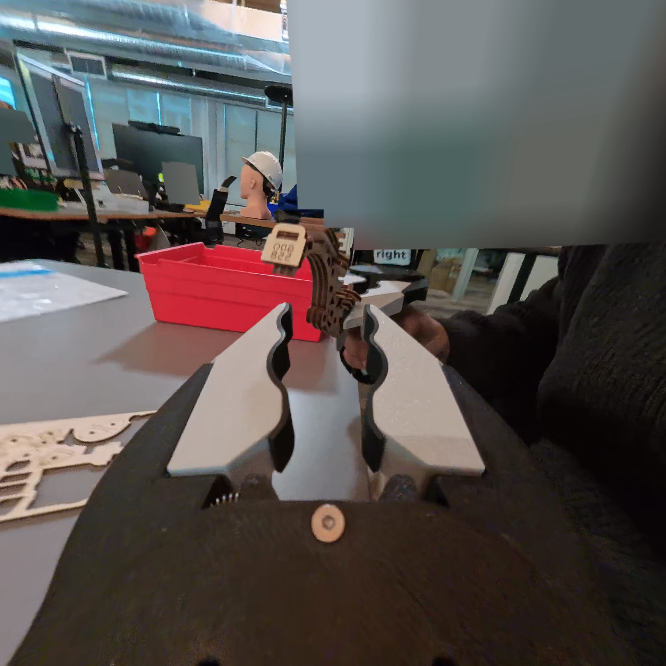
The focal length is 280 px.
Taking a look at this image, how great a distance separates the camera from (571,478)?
184mm

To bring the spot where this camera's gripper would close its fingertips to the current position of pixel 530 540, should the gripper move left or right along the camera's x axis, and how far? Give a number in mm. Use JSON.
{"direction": "right", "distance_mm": 36}

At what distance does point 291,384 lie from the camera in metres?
0.342

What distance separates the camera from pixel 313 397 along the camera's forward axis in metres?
0.323

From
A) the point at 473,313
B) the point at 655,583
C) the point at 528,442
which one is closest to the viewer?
the point at 655,583

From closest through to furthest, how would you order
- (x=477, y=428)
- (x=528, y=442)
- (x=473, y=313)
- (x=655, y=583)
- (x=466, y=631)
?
1. (x=466, y=631)
2. (x=477, y=428)
3. (x=655, y=583)
4. (x=528, y=442)
5. (x=473, y=313)

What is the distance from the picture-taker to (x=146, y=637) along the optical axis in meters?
0.038

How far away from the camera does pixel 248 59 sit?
409.0 cm

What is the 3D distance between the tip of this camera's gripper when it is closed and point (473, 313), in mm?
276

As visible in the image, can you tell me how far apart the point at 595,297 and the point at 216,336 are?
42.8cm

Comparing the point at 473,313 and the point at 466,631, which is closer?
the point at 466,631

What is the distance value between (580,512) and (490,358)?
18.0 centimetres

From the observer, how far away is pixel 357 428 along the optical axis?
0.286 metres

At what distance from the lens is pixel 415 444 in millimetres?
68

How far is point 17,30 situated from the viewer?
4150mm

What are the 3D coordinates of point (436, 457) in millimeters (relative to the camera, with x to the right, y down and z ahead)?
(24, 29, 65)

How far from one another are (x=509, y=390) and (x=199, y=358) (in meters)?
0.382

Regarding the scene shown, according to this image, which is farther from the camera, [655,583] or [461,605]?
[655,583]

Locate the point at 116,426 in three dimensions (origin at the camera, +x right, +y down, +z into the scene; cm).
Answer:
(-18.9, 8.1, 24.4)

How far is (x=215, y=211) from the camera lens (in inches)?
140.09

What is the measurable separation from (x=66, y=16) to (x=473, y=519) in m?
6.691

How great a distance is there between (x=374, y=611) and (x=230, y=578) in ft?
0.074

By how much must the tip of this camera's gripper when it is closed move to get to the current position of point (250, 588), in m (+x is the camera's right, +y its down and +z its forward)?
(-0.013, 0.053, -0.110)

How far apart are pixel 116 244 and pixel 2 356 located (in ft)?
10.233

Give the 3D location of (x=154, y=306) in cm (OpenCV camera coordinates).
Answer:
(-27.7, -4.1, 43.4)

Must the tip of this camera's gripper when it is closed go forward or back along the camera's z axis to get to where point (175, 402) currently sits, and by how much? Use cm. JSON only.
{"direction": "back", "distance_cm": 7.4}

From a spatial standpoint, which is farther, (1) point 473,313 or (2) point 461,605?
(1) point 473,313
